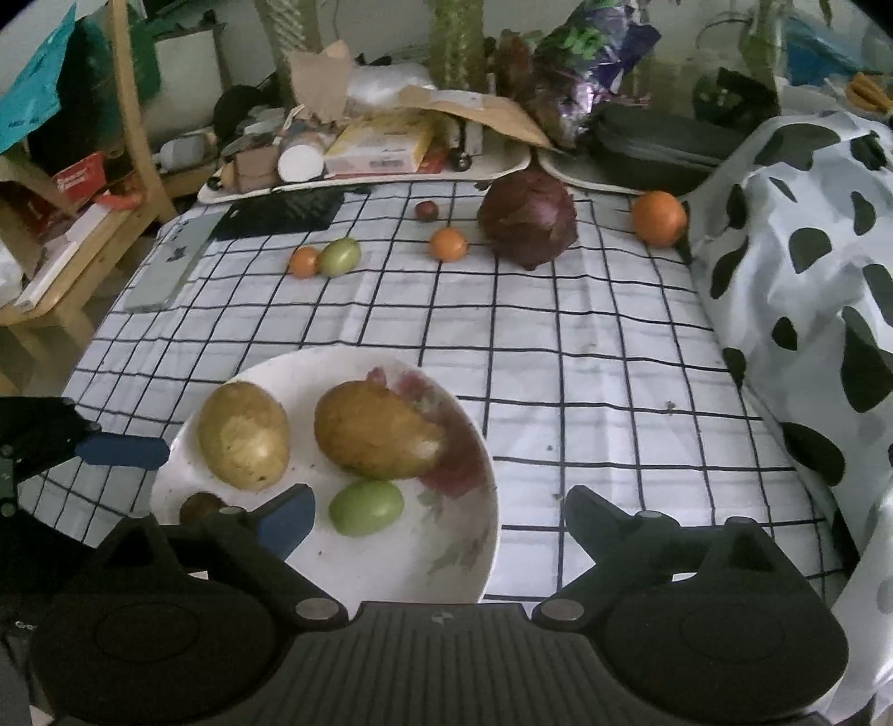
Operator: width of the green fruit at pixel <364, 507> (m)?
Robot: 0.027 m
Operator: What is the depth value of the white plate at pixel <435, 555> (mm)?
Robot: 200 mm
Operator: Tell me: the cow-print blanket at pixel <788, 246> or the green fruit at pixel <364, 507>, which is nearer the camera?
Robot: the green fruit
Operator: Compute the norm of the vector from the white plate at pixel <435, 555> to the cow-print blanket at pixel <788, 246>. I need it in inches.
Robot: 13.4 in
